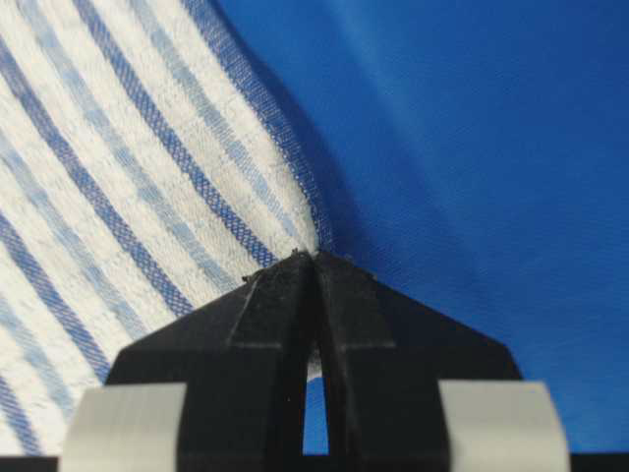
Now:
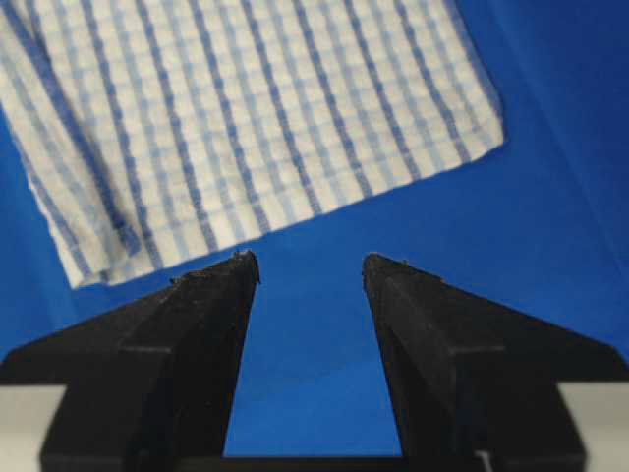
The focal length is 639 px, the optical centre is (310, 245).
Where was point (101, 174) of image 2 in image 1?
out of view
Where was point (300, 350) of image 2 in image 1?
out of view
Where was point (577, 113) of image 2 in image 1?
[511, 217]
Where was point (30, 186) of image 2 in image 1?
out of view
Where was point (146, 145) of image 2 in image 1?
out of view
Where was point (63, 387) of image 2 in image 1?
on the gripper
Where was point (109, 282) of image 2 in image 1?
out of view
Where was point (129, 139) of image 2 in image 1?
out of view
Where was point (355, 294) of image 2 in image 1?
out of view
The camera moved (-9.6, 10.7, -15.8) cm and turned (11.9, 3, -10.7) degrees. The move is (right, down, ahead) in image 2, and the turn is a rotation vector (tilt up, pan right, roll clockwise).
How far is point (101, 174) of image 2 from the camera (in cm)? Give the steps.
Match in image 1: out of view, so can't triangulate
Estimated depth ≈ 30.1 cm
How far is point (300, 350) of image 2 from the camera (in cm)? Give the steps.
Match in image 1: out of view, so can't triangulate
Estimated depth ≈ 29.2 cm
